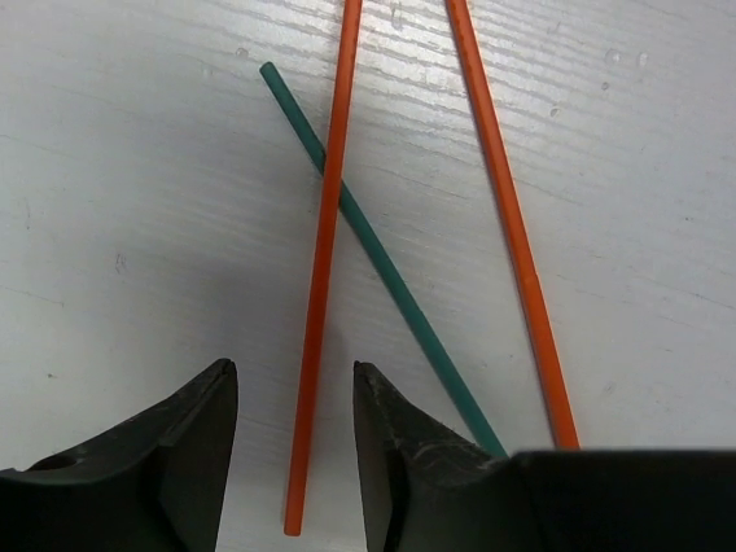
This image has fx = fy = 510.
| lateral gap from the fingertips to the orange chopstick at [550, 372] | Right: 8 centimeters |
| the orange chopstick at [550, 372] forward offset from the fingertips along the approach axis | 1 centimeter |
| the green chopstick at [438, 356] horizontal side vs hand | Right |
